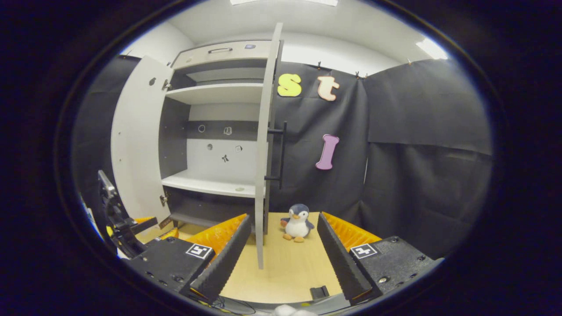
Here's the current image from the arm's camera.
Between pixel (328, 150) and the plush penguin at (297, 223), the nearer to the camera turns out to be the plush penguin at (297, 223).
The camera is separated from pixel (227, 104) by six hundred nineteen millimetres.
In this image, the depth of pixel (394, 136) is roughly seven hundred nineteen millimetres.
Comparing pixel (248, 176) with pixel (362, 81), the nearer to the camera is pixel (248, 176).
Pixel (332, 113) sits nine hundred forty-six millimetres from the camera.
